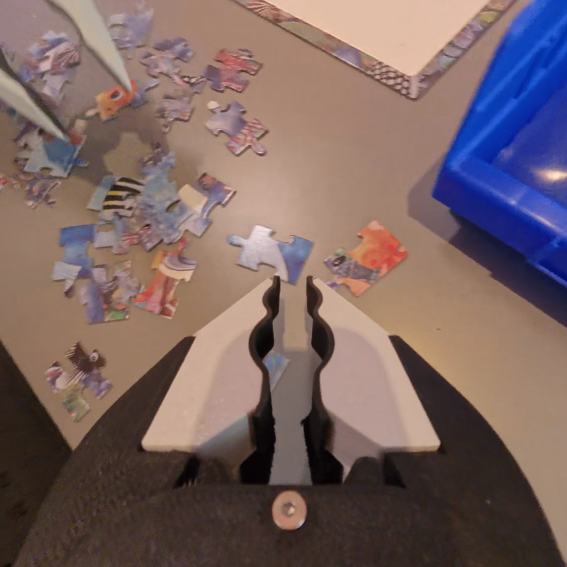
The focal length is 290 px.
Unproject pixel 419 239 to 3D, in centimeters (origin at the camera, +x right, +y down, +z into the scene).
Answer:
(9.2, -2.8, 19.6)

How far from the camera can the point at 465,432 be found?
0.06 m

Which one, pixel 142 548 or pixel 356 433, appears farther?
pixel 356 433

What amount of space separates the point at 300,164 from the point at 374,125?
0.06 m

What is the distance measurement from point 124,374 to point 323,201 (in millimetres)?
188

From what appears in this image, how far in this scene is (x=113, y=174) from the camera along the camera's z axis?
0.876 ft

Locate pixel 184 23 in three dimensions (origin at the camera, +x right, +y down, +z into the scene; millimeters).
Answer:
(-95, -250, 312)

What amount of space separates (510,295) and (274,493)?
0.19 m

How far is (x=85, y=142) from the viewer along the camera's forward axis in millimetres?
285

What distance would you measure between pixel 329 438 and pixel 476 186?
0.14 meters

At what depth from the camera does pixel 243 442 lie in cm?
6.7

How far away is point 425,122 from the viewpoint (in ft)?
0.74

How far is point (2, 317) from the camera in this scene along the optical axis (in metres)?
0.24

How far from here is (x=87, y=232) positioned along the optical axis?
9.88 inches

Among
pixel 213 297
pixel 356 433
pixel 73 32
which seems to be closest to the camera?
pixel 356 433

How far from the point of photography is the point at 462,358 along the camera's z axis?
0.17 meters

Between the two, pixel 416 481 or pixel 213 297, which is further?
pixel 213 297

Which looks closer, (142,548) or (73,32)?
(142,548)

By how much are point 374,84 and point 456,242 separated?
0.15 m

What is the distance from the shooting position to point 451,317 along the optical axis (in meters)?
0.18

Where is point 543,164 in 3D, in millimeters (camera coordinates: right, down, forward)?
(171, -77, 194)

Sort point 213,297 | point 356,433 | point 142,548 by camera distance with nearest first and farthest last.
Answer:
point 142,548 < point 356,433 < point 213,297

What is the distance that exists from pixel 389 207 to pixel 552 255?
97 mm
